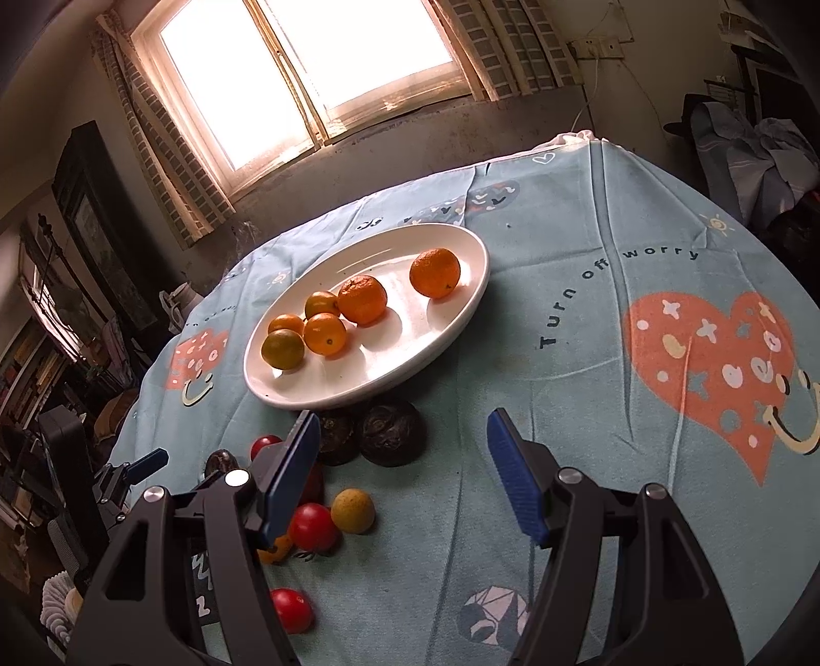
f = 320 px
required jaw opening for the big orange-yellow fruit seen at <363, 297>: 4 centimeters
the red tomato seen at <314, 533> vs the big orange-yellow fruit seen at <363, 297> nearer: the red tomato
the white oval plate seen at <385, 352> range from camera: 25 centimeters
